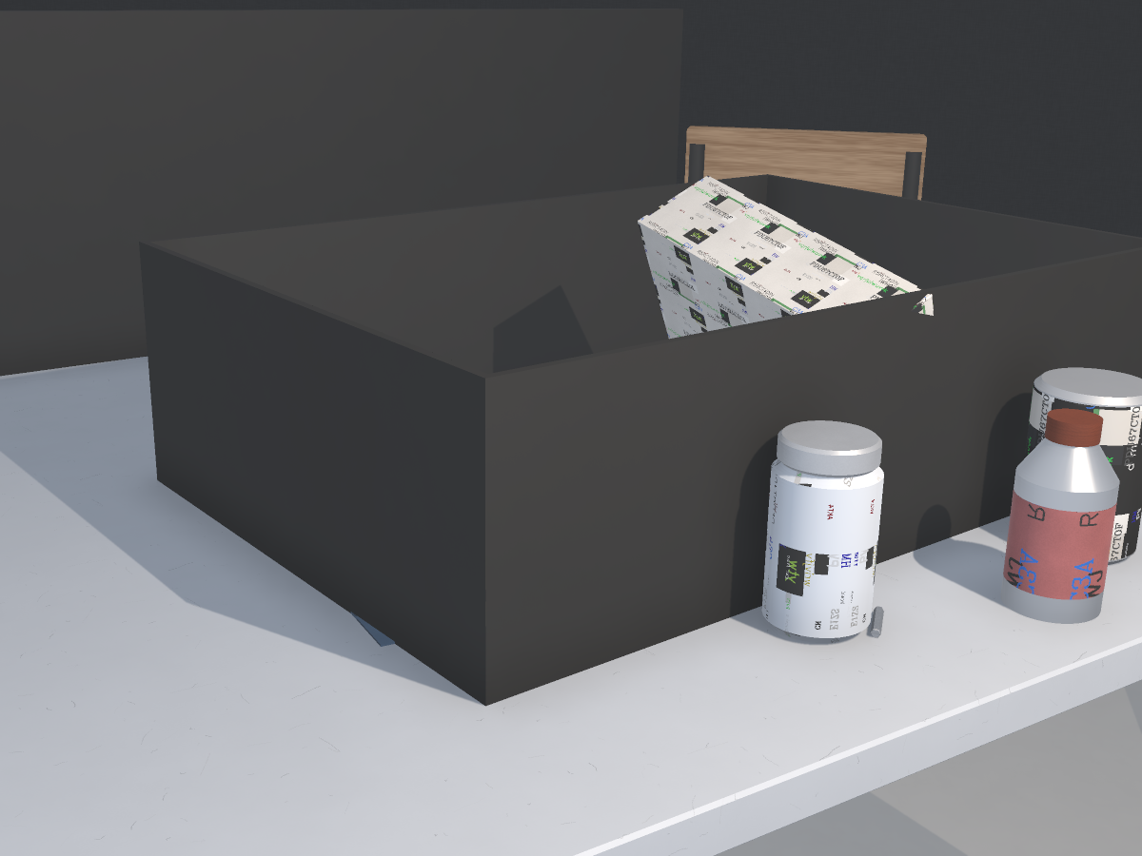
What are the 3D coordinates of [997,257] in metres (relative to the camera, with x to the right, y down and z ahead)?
(0.337, -0.135, 1.128)

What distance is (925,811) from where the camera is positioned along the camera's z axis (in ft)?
6.594

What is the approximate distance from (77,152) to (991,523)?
816 millimetres

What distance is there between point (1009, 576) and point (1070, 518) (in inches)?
2.18

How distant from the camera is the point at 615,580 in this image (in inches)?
29.39

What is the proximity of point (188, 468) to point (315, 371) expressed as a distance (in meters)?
0.212

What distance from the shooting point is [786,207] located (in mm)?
1294

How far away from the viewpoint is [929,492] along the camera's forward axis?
90.5cm

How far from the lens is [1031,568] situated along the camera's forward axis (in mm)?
812

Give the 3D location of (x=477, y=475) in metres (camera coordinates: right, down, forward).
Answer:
(-0.045, 0.022, 0.679)

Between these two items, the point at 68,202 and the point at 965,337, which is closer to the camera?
the point at 965,337

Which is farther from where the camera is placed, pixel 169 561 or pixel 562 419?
pixel 169 561

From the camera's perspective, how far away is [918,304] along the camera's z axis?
33.35 inches

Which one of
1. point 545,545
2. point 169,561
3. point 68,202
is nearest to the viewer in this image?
point 545,545

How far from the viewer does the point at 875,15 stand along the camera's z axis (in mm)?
3376

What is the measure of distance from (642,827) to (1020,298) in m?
0.469

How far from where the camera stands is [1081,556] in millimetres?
800

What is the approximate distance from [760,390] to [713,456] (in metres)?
0.046

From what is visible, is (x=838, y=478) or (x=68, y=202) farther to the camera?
(x=68, y=202)

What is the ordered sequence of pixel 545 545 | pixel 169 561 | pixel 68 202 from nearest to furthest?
pixel 545 545 → pixel 169 561 → pixel 68 202

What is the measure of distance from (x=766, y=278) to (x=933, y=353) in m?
0.113

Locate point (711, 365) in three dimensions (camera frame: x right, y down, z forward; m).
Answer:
(0.074, -0.033, 0.750)

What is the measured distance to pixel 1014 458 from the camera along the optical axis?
3.140 feet
